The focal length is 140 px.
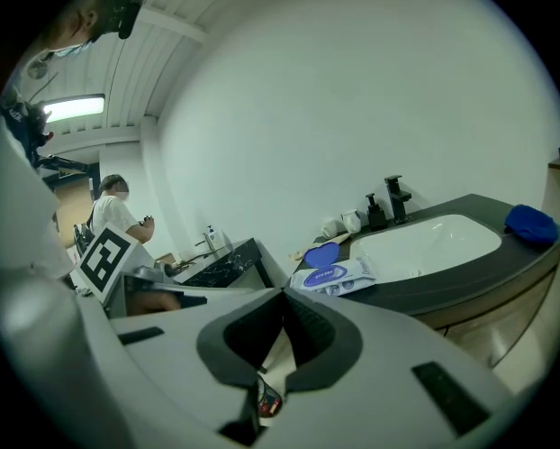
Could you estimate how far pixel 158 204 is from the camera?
1228 millimetres

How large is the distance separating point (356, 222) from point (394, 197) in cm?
17.5

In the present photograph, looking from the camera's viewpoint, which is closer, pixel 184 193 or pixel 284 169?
pixel 284 169

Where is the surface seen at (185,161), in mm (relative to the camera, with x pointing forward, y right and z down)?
(1067, -887, -587)

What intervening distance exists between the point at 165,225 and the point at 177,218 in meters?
0.166

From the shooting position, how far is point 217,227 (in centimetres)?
107.6

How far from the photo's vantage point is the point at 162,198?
4.165 feet

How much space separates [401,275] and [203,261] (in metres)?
0.969

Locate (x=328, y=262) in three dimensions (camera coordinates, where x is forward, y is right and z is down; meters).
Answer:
(0.360, 0.135, 0.108)

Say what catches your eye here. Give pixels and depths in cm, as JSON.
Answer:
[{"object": "pack", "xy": [335, 276], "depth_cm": 28.8}]

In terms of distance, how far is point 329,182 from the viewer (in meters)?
0.582

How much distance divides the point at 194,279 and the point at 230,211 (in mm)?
534

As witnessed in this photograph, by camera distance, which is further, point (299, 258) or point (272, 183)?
point (272, 183)

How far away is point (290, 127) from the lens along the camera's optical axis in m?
0.581

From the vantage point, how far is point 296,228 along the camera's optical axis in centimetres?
73.3

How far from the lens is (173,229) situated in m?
1.312

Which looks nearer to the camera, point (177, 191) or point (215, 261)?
point (215, 261)

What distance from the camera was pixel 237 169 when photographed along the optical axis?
80.8cm
